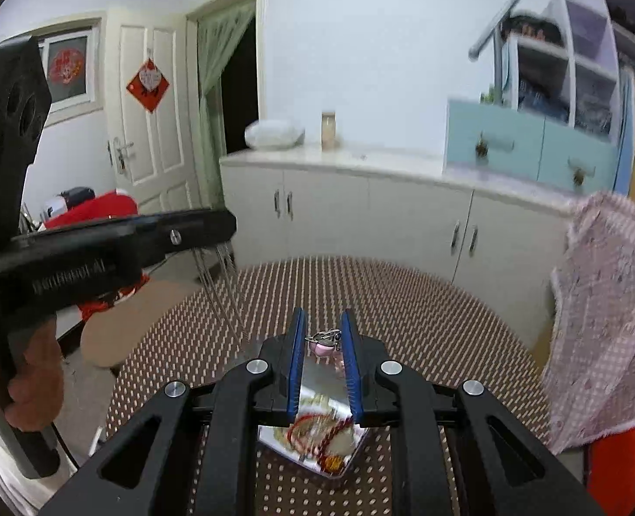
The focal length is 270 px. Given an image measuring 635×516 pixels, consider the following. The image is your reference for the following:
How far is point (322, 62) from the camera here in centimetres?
117.3

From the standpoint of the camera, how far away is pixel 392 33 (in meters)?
0.928

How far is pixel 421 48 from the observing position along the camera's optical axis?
0.906 m

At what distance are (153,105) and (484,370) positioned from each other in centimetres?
216.8

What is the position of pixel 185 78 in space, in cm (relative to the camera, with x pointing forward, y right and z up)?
(162.9, -107.6, 143.9)

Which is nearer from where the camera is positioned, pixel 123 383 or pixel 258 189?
pixel 123 383

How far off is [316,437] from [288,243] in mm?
1071

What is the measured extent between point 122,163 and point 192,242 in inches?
70.91

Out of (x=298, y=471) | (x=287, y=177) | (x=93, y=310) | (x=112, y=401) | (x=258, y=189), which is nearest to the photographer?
(x=298, y=471)

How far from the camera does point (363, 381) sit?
72 mm

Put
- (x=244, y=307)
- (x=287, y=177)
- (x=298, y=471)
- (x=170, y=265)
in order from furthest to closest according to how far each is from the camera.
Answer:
(x=170, y=265) > (x=287, y=177) > (x=244, y=307) > (x=298, y=471)

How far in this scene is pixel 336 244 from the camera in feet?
3.685

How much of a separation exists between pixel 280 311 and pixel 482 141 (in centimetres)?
86.0

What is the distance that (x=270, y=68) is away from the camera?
132.1cm

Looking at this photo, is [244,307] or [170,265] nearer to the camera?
[244,307]

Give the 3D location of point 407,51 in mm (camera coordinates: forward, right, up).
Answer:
(945, 427, 978)

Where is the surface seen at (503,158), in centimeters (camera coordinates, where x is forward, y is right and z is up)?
(73.0, 65.1, 34.3)

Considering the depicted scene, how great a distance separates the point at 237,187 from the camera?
1.244 metres

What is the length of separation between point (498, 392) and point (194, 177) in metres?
2.383

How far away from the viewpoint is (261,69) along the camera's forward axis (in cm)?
135.0

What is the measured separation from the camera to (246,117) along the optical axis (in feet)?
6.714

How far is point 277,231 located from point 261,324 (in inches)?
36.01

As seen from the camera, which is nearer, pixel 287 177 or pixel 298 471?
pixel 298 471
